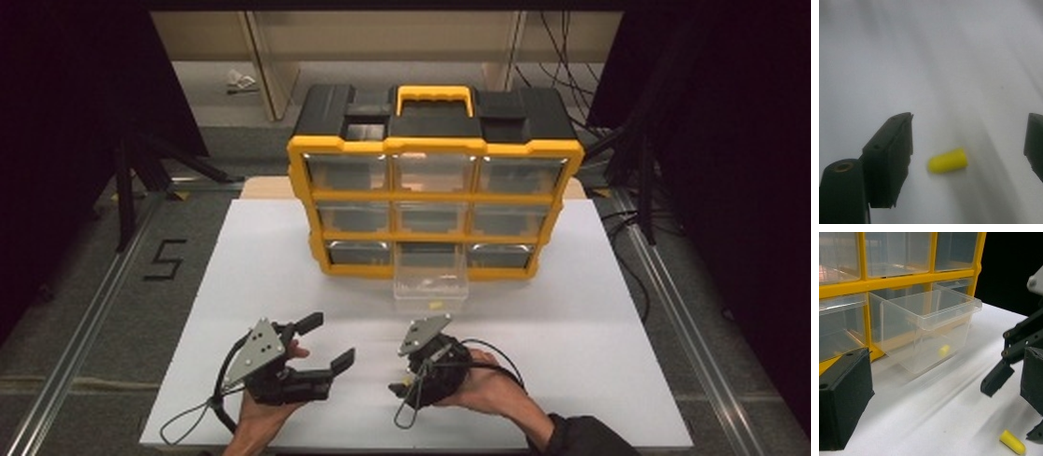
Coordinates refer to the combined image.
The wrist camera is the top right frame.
Would you mind estimating how wide the small yellow foam plug @ 948,161 is in inches? Answer in JSON.
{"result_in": 0.4}
